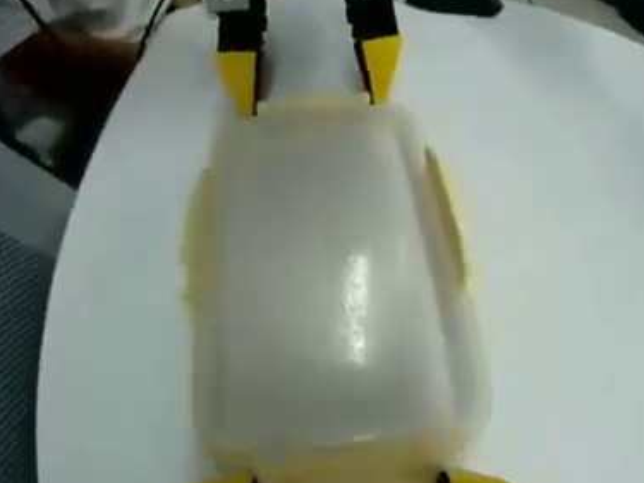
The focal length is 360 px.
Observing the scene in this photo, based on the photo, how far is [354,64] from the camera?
0.24m

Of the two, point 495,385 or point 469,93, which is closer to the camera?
point 495,385

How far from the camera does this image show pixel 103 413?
125 mm

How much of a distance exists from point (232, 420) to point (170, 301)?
0.06 m

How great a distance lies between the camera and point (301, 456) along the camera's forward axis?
11.1cm

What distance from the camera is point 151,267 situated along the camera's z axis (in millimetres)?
160

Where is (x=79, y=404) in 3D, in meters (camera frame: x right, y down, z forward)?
(-0.113, 0.068, 0.127)

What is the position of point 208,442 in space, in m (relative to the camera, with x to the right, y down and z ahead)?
(-0.045, 0.075, 0.119)

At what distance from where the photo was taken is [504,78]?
23.0cm

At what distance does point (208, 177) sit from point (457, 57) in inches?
8.00

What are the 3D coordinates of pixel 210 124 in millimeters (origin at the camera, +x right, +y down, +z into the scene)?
(-68, -73, 210)

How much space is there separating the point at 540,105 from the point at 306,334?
0.736ft

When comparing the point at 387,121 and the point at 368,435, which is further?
the point at 387,121

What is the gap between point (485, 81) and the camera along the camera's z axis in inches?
8.90

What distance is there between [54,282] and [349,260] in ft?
0.53

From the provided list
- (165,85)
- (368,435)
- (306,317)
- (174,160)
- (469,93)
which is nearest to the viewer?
(368,435)

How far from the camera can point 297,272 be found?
15.1 cm

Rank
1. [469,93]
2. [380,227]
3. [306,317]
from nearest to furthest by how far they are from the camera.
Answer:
[306,317] < [380,227] < [469,93]

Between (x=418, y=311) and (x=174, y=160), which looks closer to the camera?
(x=418, y=311)

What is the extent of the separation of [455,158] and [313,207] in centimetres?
8.3

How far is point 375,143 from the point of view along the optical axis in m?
0.19

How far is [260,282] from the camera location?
0.498 ft

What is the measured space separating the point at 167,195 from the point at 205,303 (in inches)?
2.75
